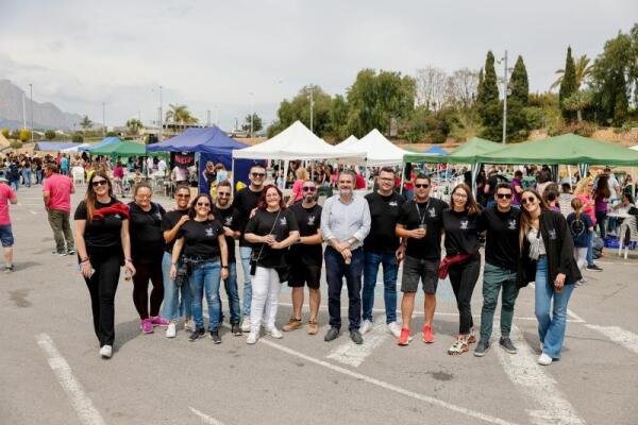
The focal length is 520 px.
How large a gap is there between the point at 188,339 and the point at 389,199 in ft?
8.65

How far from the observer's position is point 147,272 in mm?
5617

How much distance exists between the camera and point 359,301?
561 cm

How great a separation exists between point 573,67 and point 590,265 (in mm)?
49050

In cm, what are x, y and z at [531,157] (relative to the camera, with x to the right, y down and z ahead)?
(530, -137, 1288)

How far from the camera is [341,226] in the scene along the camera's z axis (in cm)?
537

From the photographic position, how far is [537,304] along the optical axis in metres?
5.04

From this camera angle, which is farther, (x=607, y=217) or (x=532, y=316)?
(x=607, y=217)

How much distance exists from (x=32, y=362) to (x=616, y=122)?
50.3 m

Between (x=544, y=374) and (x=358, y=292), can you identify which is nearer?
(x=544, y=374)

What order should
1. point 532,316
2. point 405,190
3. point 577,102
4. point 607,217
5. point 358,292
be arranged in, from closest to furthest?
point 358,292, point 532,316, point 607,217, point 405,190, point 577,102

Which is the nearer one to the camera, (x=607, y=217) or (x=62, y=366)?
(x=62, y=366)

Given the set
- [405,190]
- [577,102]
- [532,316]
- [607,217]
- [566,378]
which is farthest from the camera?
[577,102]

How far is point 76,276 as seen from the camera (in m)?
8.45

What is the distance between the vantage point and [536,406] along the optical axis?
13.4 ft

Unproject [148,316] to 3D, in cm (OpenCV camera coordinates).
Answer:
(-192, 117, 579)

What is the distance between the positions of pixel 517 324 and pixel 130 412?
454cm

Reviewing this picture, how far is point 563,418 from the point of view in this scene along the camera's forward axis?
387 centimetres

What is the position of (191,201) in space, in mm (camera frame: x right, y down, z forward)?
(-1357, -119, 5504)

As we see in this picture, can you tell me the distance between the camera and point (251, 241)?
5.39m

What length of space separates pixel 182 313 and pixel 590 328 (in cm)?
478

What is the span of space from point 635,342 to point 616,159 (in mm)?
7412

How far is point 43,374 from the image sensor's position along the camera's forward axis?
458 centimetres
